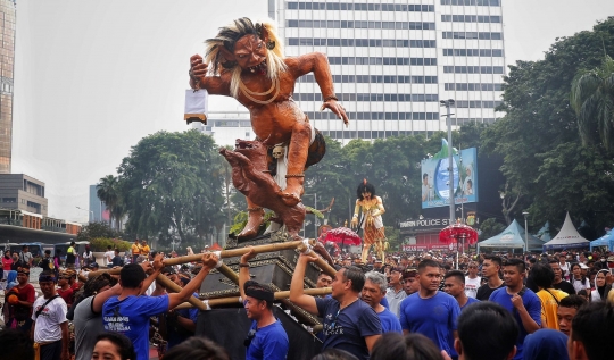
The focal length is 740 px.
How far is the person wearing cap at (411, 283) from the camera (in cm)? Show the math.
Edges: (408, 268), (411, 294)
Real size ≈ 29.4 cm
Apparent size = √((411 − 408)² + (294 − 268)²) = 26 px
Depth = focal length × real size / apparent size = 740 × 29.4 / 26 = 836.8 cm
